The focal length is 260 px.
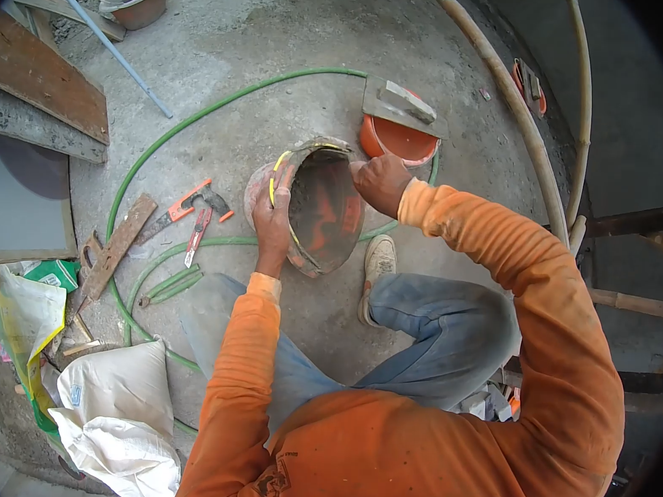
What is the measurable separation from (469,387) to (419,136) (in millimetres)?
649

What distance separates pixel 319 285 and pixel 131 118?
2.649 ft

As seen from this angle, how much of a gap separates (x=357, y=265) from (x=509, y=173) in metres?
0.936

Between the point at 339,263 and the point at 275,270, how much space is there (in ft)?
0.687

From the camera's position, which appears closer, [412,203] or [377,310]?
[412,203]

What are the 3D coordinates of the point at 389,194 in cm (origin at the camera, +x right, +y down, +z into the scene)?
(8.5, -7.8, 36.7)

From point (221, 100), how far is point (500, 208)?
2.413 ft

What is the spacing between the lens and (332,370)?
2.561 feet

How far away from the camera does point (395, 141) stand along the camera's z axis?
0.656 meters

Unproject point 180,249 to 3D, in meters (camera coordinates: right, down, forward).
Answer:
(-0.400, 0.002, 0.607)

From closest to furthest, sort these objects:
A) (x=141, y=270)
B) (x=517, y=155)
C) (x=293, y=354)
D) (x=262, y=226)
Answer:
(x=262, y=226), (x=293, y=354), (x=141, y=270), (x=517, y=155)

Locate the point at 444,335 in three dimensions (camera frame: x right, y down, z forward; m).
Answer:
(0.190, 0.144, 0.388)

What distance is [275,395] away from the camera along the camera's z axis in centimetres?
40.6

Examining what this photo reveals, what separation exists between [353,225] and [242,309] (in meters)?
0.371

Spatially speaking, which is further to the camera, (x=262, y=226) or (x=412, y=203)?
(x=262, y=226)

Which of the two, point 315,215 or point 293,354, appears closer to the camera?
point 293,354

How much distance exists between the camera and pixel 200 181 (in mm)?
638

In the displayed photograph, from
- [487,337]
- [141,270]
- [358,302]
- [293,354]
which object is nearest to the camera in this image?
[487,337]

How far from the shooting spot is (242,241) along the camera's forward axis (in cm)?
67.4

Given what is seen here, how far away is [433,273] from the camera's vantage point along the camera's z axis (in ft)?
2.785

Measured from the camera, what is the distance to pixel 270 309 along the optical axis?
39.0cm

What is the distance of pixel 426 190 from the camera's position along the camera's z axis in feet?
1.112

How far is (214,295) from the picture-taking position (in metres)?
0.418
